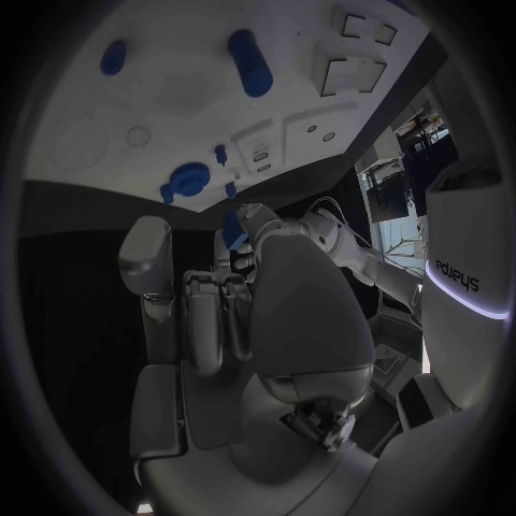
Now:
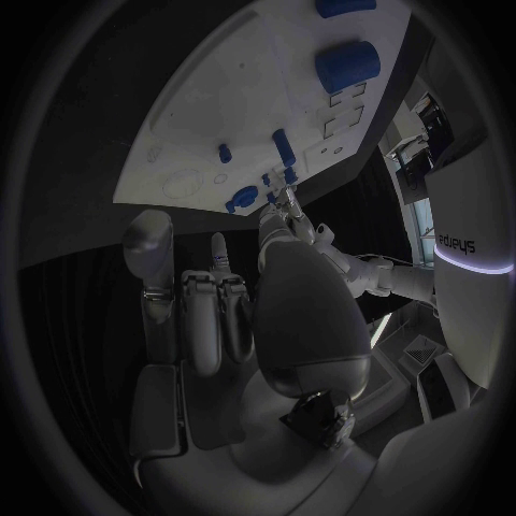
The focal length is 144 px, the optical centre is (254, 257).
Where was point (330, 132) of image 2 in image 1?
[332, 88]
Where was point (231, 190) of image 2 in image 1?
[165, 165]
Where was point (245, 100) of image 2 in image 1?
out of view
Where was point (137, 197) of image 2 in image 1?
out of view
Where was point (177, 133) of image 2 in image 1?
out of view
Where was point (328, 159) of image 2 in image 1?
[313, 148]
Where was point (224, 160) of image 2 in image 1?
[108, 69]
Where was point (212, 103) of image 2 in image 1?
out of view
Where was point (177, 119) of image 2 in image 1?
out of view
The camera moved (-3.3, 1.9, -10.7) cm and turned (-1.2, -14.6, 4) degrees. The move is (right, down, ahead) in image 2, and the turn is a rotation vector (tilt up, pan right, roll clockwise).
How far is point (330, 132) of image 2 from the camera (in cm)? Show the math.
Match in image 1: (332, 88)
Lens distortion: too large to triangulate
Depth ≈ 17.1 cm
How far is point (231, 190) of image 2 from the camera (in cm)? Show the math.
Match in image 1: (165, 165)
Lens distortion: too large to triangulate
Depth ≈ 28.0 cm
